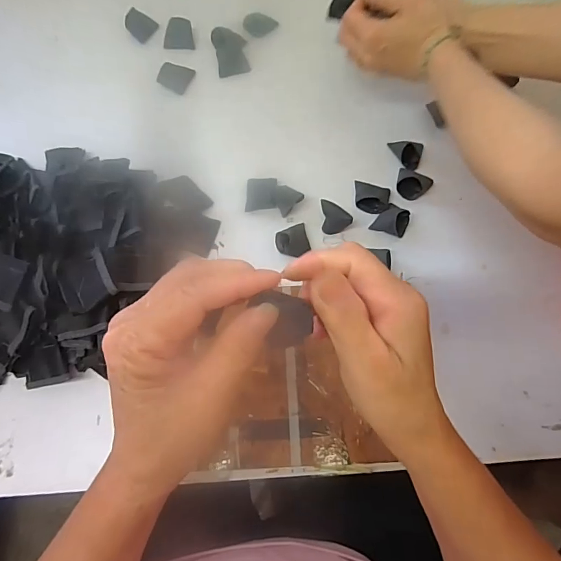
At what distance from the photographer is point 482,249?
1.537ft

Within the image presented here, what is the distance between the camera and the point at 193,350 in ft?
0.573

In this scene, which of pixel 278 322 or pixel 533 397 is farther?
pixel 533 397

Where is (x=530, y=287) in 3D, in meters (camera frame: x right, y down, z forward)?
(0.272, 0.008, 0.447)

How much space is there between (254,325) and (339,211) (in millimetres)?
290

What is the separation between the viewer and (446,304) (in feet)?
1.437

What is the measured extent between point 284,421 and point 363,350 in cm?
22.1

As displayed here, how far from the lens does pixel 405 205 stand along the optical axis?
0.478m

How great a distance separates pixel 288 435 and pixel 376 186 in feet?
0.970

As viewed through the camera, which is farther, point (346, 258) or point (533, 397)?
point (533, 397)

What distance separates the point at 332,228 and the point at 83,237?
262 mm

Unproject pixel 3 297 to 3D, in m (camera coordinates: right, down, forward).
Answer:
(-0.261, 0.016, 0.371)

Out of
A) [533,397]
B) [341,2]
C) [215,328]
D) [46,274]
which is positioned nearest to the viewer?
[215,328]

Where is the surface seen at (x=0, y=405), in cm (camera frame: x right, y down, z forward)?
(-27.7, 12.4, 39.1)

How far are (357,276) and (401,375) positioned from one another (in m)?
0.052

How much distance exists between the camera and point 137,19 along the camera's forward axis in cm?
55.1

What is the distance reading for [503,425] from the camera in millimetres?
407

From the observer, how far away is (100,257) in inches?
15.07

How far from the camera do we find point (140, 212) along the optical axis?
16.75 inches

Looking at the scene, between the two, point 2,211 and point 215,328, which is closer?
point 215,328

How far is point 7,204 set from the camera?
39.6 cm

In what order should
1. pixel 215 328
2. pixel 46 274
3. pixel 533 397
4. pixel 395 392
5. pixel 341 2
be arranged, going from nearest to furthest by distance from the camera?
pixel 215 328, pixel 395 392, pixel 46 274, pixel 533 397, pixel 341 2

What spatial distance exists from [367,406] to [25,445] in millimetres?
361
